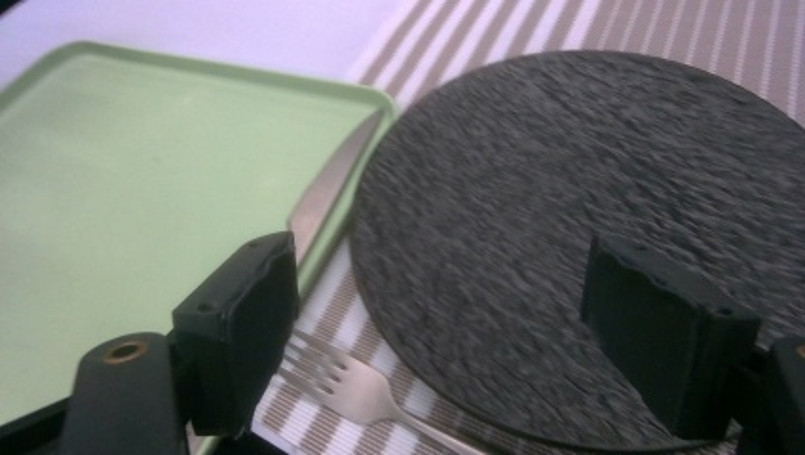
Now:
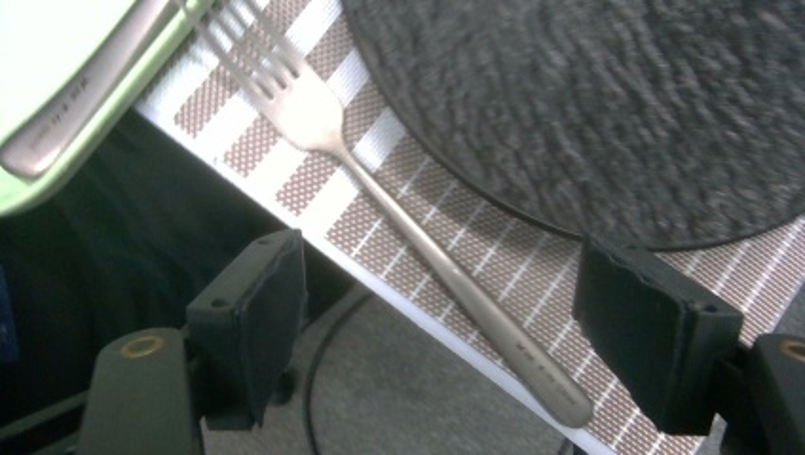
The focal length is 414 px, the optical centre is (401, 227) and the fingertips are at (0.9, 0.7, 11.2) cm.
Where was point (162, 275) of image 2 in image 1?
out of view
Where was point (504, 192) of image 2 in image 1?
[528, 422]
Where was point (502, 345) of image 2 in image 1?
out of view
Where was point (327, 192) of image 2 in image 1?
[392, 447]
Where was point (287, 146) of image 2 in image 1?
[350, 424]
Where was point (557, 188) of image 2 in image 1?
[576, 407]
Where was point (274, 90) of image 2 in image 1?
[332, 384]
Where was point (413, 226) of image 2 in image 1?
out of view
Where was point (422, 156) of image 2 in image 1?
[457, 410]
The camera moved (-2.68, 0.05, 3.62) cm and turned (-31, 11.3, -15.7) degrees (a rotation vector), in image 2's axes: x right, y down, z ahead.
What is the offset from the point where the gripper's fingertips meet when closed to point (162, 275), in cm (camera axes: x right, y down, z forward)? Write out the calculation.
In image 1: out of view, so can't triangulate
Depth: about 25.1 cm
Right of the camera = (x - centre x) * depth / focal length = (162 - 401) * 25.1 / 414 = -14.5 cm
Down from the camera = (y - centre y) * depth / focal length = (275 - 227) * 25.1 / 414 = 2.9 cm
From the fingertips = (right, down, depth) - fingertips = (-14.5, 2.9, 25.1) - (0.9, 0.7, 11.2) = (-15.4, 2.2, 13.9) cm
Between the fingers? no
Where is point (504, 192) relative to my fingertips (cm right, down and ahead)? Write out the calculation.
In image 1: (528, 422)
Lens distortion: small
Corrected for the turn = (528, 422) rotated by (31, -11.3, 15.7) degrees = (413, 198)
Disparity in x = 413 - 504 = -91 px
Pixels from centre = 413 - 401 = 12 px
Depth = (focal length * move right - pixels from centre * move ahead) / disparity = (414 * (-2.68) - 12 * 3.62) / (-91) = (-1109.52 - 43.44) / (-91) = -1152.96 / (-91) = 12.7 cm
Right of the camera = (x - centre x) * depth / focal length = (504 - 401) * 12.7 / 414 = 3.2 cm
Down from the camera = (y - centre y) * depth / focal length = (192 - 227) * 12.7 / 414 = -1.1 cm
From the fingertips = (right, down, depth) - fingertips = (3.2, -1.1, 12.7) - (0.9, 0.7, 11.2) = (2.3, -1.8, 1.5) cm
Between the fingers? no
